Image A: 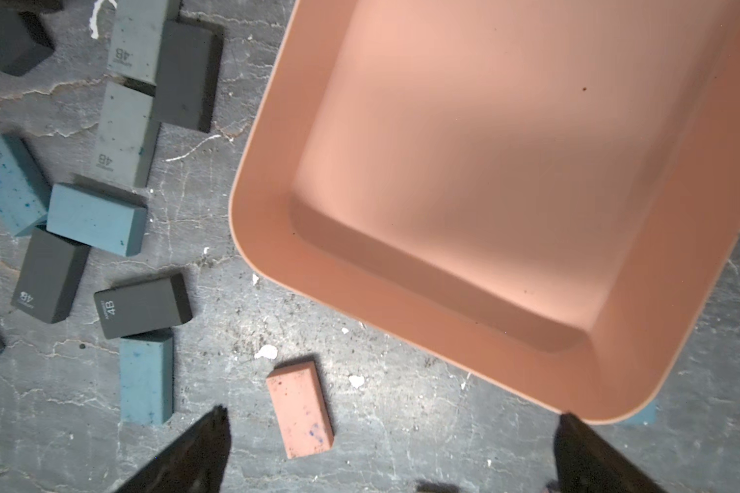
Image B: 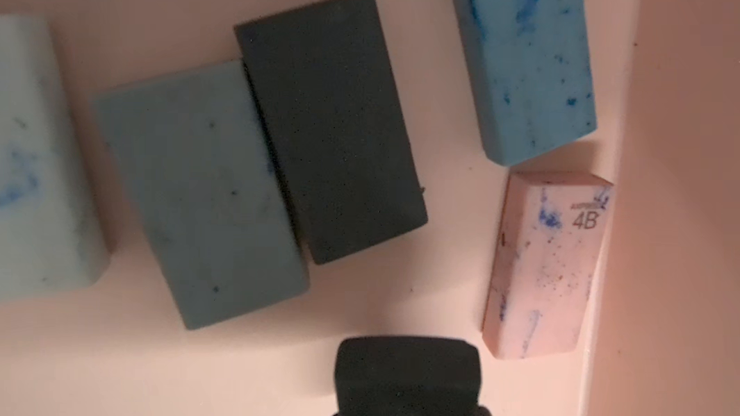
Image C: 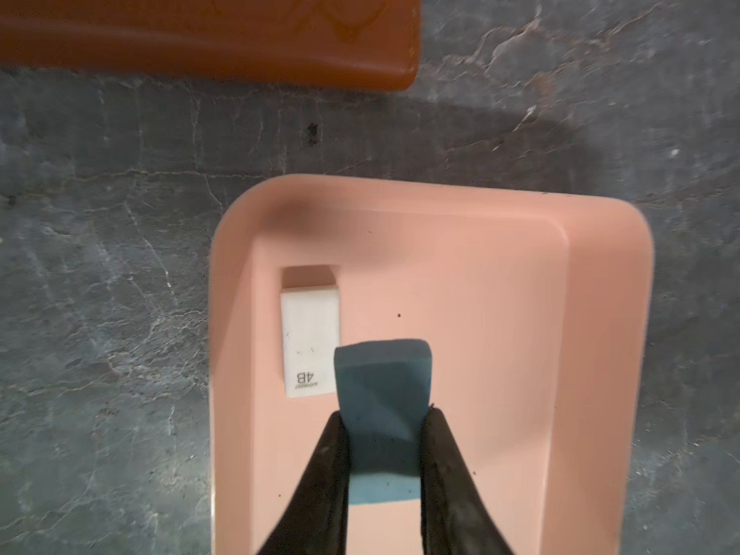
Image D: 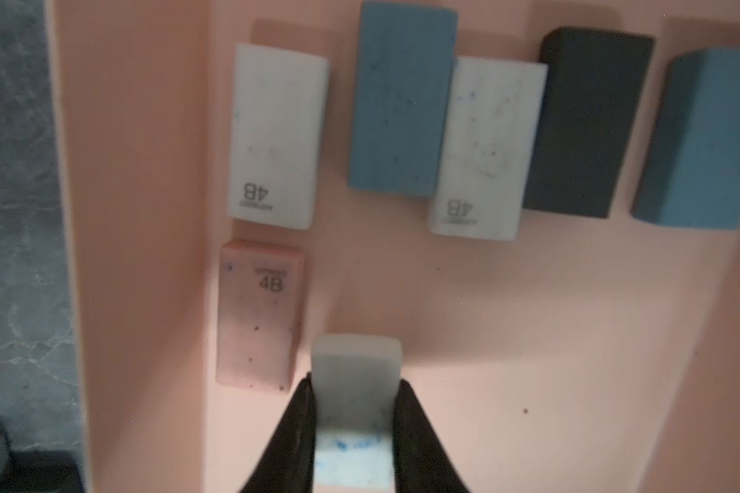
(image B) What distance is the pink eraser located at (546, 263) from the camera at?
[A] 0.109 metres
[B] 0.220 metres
[A] 0.109 metres
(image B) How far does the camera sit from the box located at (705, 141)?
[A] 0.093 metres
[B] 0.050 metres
[A] 0.093 metres
